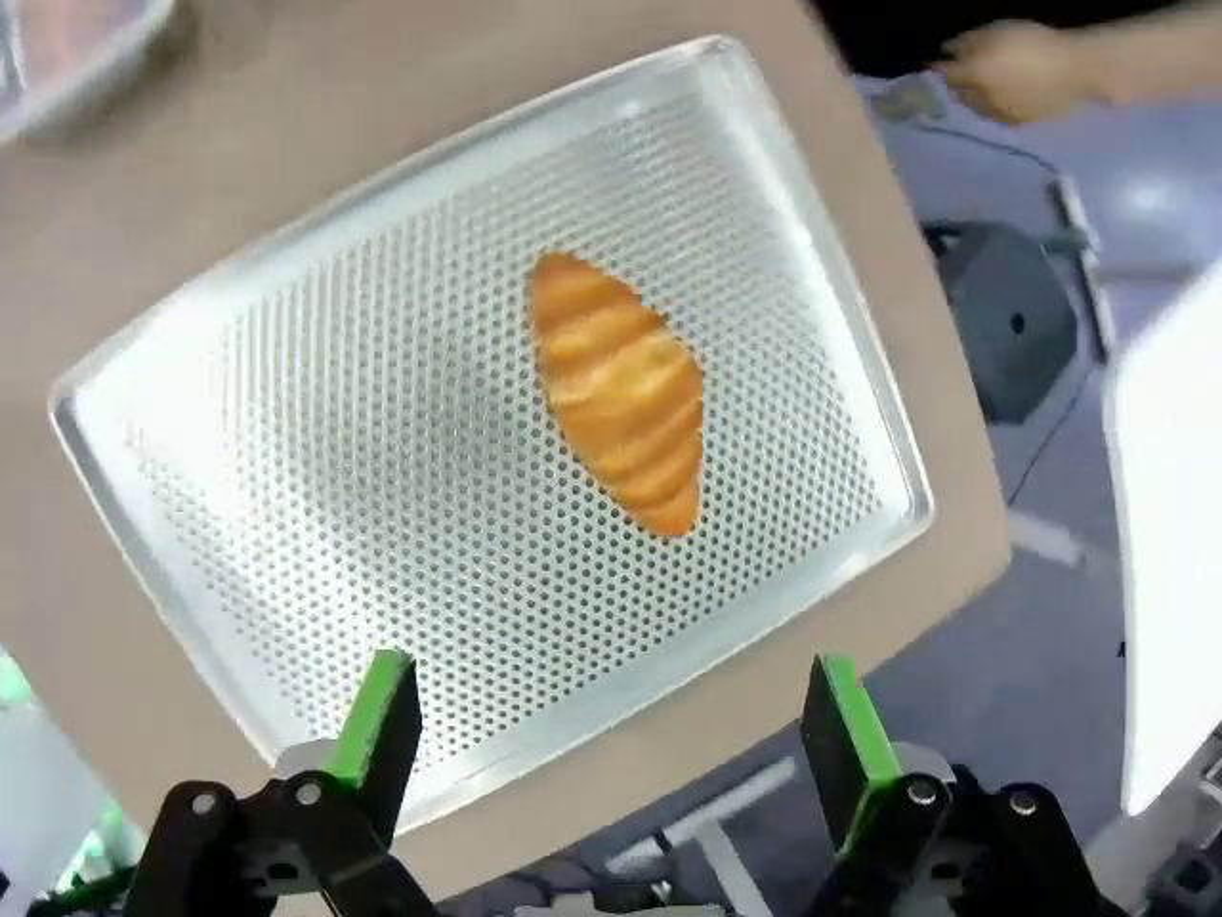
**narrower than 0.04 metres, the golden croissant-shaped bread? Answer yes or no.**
No

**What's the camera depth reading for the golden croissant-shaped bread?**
Roughly 0.295 metres

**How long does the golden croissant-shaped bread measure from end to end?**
Roughly 0.124 metres

